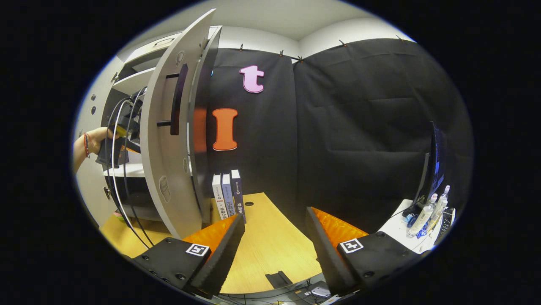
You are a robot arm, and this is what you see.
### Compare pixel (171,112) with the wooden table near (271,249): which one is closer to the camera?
It looks like pixel (171,112) is nearer.

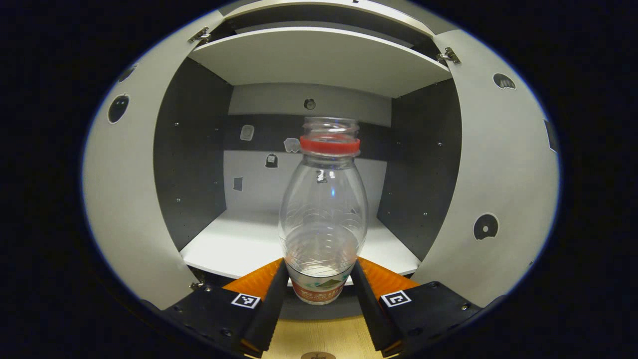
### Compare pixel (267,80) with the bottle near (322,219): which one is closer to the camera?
It looks like the bottle near (322,219) is nearer.

